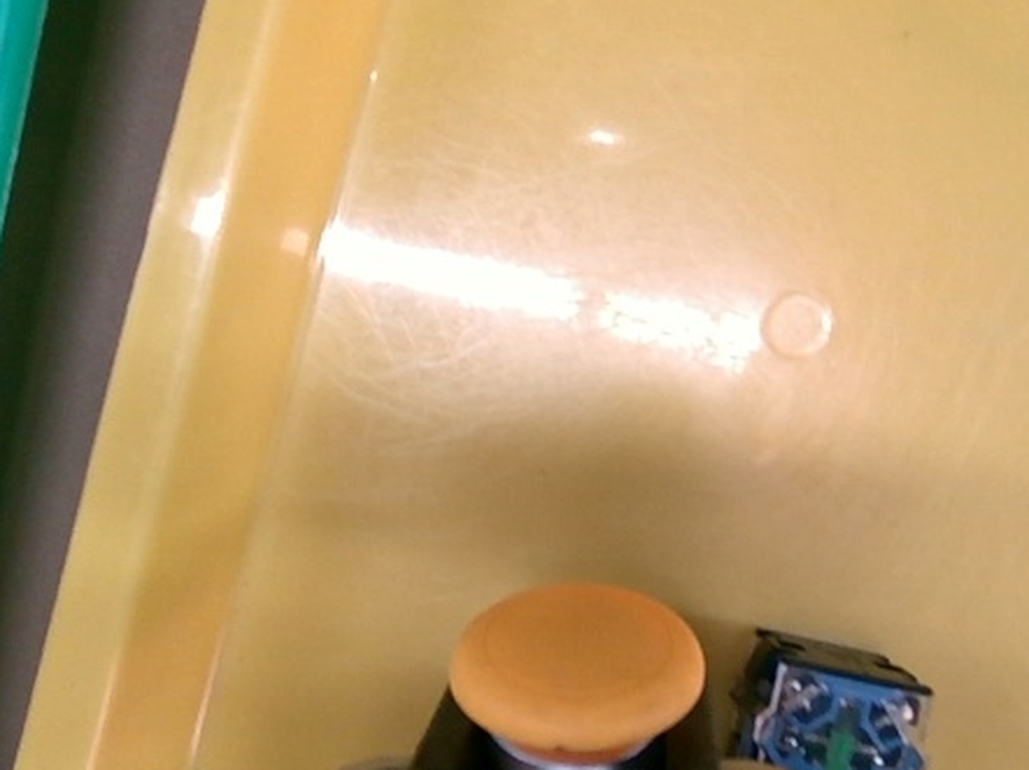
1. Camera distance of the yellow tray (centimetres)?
around 20.8 cm
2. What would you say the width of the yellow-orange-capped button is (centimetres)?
around 3.7 cm
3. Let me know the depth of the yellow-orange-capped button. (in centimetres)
around 12.9 cm
